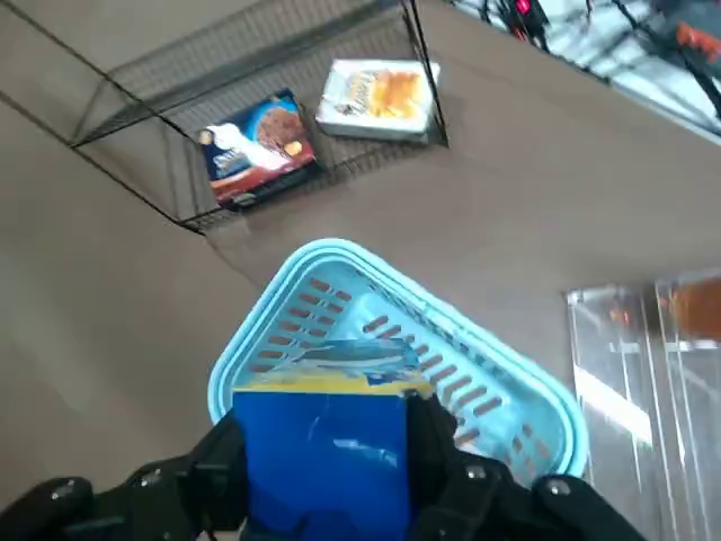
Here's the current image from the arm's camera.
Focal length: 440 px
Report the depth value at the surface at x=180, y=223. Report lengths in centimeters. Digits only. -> 65
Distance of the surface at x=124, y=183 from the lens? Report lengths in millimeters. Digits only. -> 750
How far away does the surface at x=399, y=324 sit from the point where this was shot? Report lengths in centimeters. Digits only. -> 58
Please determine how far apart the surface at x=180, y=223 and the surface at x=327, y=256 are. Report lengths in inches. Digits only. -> 13
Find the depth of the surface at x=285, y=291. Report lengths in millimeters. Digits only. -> 449
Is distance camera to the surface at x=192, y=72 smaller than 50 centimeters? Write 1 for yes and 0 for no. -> 0
